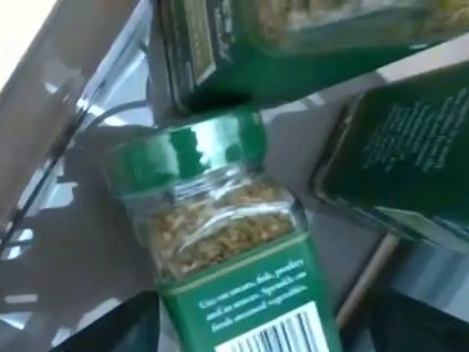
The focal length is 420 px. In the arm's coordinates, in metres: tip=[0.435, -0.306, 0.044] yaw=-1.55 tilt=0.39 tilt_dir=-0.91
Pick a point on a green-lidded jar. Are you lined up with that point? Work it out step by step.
Green-lidded jar: at (247, 308)
Going straight down, the gripper lands at: (257, 304)
Error right in the picture: about -0.006 m
Error up in the picture: about 0.001 m
Picture right, in the arm's axes = (cos(yaw), sin(yaw)) = (cos(-1.55), sin(-1.55)) = (0.021, -1.000)
Picture up, in the arm's axes = (-sin(yaw), cos(yaw)) = (1.000, 0.021)
Move = error right * picture right + error up * picture up = -0.006 * (0.021, -1.000) + 0.001 * (1.000, 0.021) = (0.001, 0.006) m
Target = tip + move = (0.435, -0.306) + (0.001, 0.006) = (0.436, -0.300) m
Distance to move = sqrt(0.001^2 + 0.006^2) = 0.006 m
Lined up (within 0.02 m)? 0.006 < 0.02, so yes
